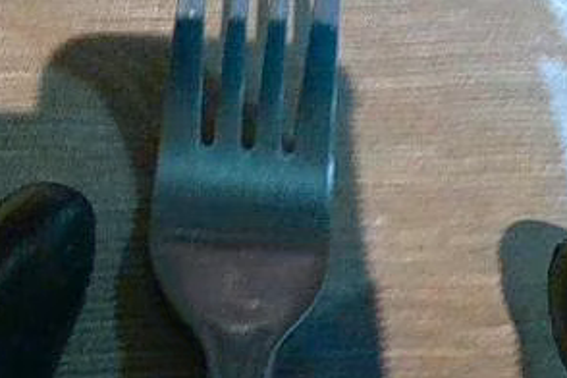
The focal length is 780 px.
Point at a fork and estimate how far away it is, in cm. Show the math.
Location: (242, 201)
Edges: (153, 260), (324, 272)
Size in pixels = √((324 − 153)² + (272 − 260)²) = 171 px
True size ≈ 2.4 cm
Distance = focal length × true size ÷ size in pixels = 780 × 2.4 ÷ 171 = 10.9 cm
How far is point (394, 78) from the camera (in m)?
0.13
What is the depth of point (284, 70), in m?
0.13
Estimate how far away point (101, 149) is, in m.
0.12
